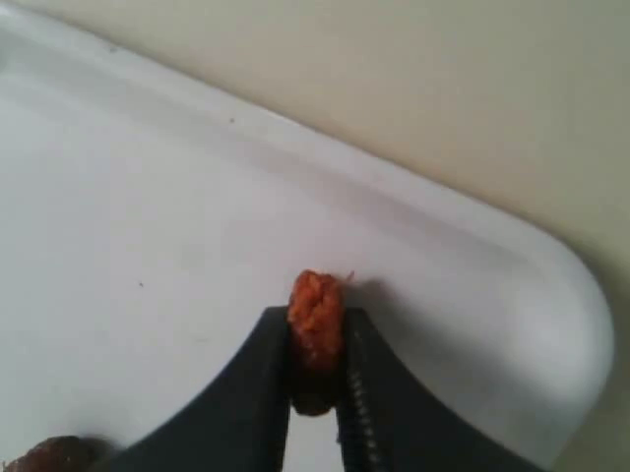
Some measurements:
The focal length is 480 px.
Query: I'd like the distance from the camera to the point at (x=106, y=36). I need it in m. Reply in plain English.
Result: Looking through the camera, the point at (x=106, y=36) is about 0.123 meters away.
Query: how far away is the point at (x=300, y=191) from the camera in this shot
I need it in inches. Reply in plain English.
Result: The z-distance from the camera to the point at (x=300, y=191) is 4.8 inches.
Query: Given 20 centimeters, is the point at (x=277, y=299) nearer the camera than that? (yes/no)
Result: yes
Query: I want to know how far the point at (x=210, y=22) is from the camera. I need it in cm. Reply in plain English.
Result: In this image, the depth of the point at (x=210, y=22) is roughly 11.8 centimeters.
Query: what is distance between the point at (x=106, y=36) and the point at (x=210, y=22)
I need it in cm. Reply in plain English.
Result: The real-world distance between the point at (x=106, y=36) and the point at (x=210, y=22) is approximately 2.7 centimeters.
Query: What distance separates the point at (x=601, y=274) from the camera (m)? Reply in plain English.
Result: The point at (x=601, y=274) sits 0.115 meters from the camera.
